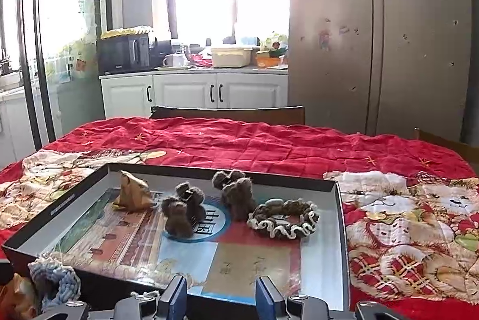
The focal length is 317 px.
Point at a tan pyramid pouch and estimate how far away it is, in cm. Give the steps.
Pixel: (133, 194)
Edge pixels: (133, 212), (139, 178)
Size in pixels = √((139 - 133)² + (212 - 178)²) = 35 px
True size ≈ 4.1 cm
Depth = focal length · true size / size in pixels = 317 · 4.1 / 35 = 37.1 cm
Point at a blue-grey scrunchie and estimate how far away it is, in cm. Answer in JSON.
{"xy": [55, 274], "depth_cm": 22.6}
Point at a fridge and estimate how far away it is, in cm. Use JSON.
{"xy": [376, 37], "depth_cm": 115.3}
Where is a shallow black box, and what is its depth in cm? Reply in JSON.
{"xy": [340, 237], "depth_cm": 28.2}
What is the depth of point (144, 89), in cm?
200.3
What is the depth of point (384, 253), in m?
0.30
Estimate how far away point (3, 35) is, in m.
2.66
